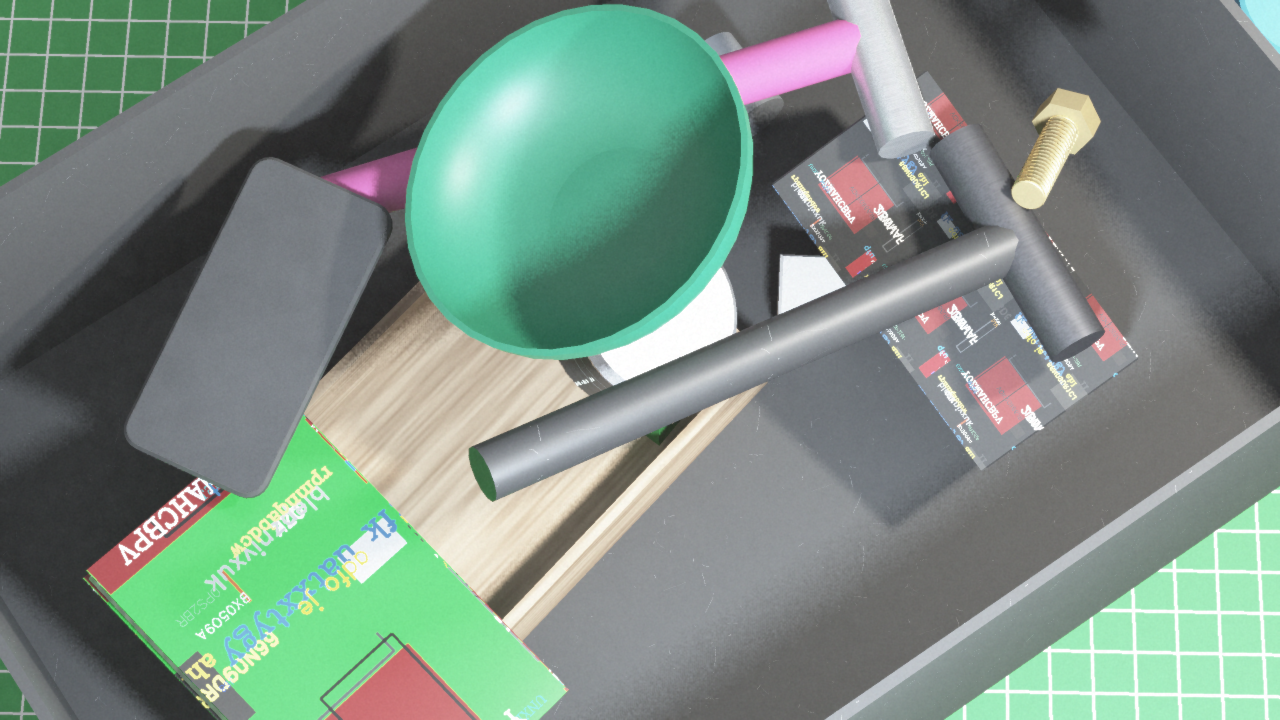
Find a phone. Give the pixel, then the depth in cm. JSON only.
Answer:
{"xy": [258, 327], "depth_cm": 128.5}

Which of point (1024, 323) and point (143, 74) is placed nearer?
point (1024, 323)

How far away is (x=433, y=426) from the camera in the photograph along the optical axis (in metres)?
1.38

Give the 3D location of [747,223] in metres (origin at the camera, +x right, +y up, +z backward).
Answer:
(0.053, 0.067, -1.416)

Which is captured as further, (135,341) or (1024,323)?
(135,341)

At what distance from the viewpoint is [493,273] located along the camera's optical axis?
128.1 cm

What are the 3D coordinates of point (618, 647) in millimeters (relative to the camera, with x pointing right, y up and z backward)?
(-10, -135, -1344)

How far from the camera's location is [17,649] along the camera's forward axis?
1222mm

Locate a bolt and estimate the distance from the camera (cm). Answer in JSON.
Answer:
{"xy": [1054, 143], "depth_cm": 128.0}

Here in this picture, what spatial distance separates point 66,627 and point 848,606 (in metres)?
0.37

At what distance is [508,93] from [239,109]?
0.12 meters

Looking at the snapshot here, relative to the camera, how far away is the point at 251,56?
127.6 centimetres

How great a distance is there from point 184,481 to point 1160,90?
19.89 inches

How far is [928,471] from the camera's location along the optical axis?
137.1 cm

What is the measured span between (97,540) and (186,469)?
4.45 inches

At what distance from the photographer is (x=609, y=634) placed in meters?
1.35

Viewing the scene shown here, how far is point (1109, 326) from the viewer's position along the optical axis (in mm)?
1299

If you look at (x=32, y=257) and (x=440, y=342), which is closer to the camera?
(x=32, y=257)

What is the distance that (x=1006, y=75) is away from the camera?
4.728 feet
